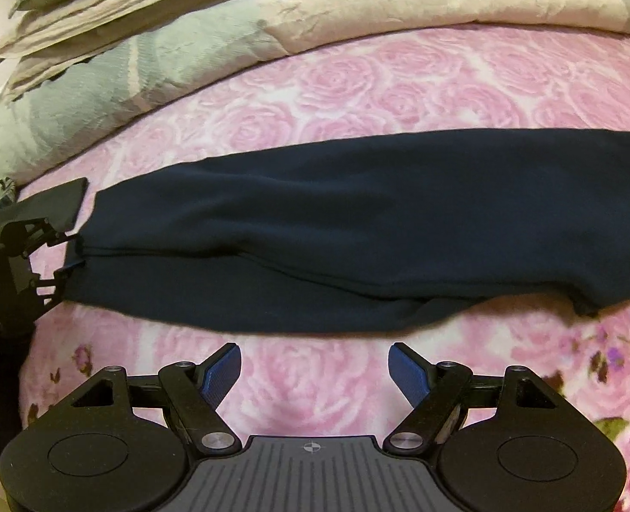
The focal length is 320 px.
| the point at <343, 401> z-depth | 239 millimetres. |
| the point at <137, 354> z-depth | 307 millimetres. |
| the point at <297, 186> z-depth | 339 millimetres. |
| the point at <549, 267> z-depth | 220 millimetres. |
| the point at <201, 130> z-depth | 446 millimetres. |
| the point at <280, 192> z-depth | 342 millimetres. |
